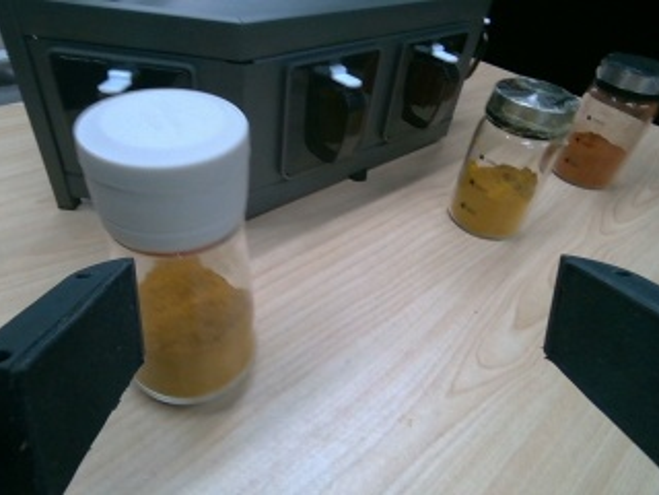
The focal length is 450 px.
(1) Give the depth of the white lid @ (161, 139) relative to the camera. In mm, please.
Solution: 144 mm
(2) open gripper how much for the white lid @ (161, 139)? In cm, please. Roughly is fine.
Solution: 5 cm
